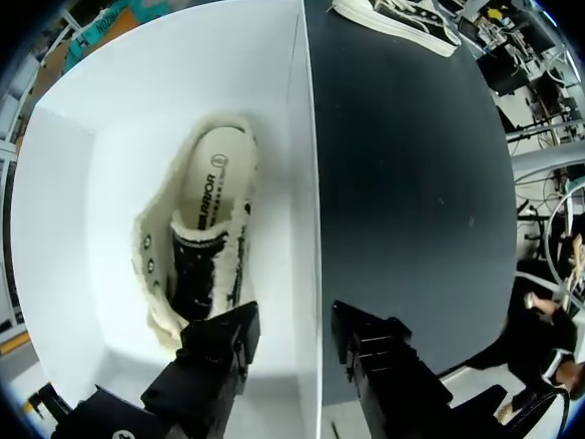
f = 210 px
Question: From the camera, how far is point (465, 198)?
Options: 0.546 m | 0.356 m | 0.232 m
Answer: 0.232 m

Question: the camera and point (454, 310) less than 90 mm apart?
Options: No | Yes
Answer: No

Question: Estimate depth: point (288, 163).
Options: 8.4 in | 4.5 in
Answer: 8.4 in

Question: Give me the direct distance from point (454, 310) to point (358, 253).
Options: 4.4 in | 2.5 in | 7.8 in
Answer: 7.8 in

